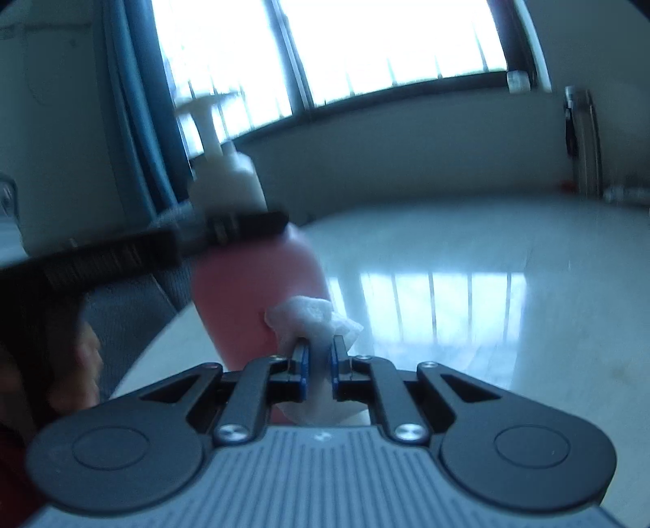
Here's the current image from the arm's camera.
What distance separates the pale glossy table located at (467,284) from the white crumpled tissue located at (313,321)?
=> Roughly 21.9 cm.
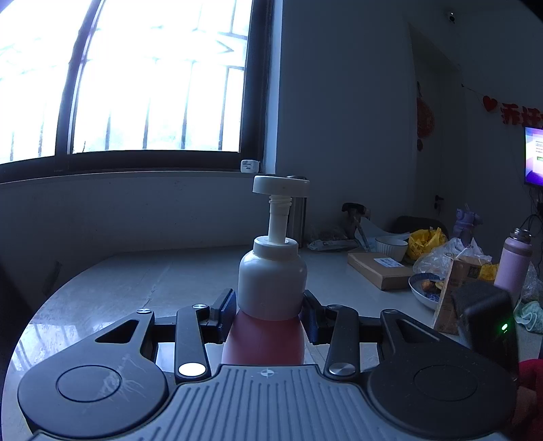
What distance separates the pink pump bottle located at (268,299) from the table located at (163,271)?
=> Roughly 59.1 cm.
